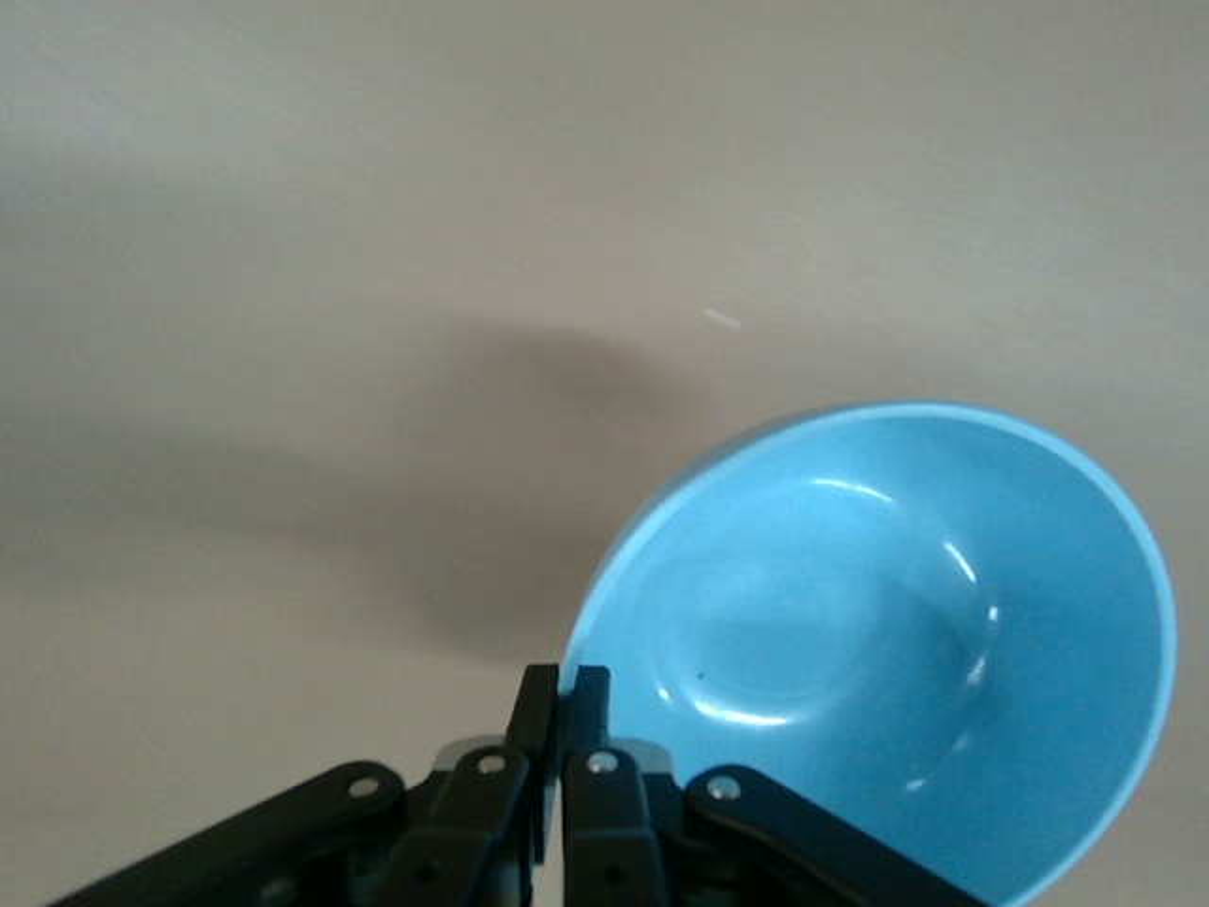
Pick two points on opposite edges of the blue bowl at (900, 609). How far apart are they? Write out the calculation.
Actual size ≈ 11.8 cm
Edge pixels: (634, 516), (1160, 722)
Size in pixels = sqrt((1160 - 634)^2 + (722 - 516)^2) = 565 px
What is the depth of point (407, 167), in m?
0.235
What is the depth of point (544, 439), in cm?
26.5
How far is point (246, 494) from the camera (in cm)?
26.0
